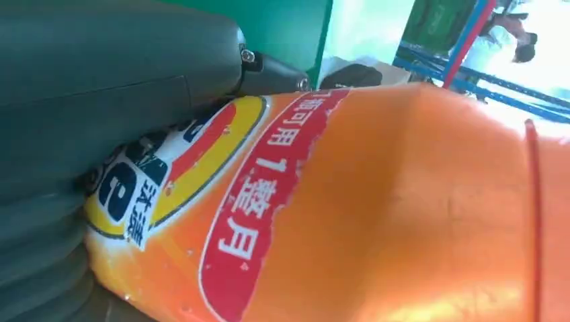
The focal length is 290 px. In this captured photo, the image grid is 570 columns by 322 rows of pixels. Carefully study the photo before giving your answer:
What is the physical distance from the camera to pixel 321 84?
0.835 meters
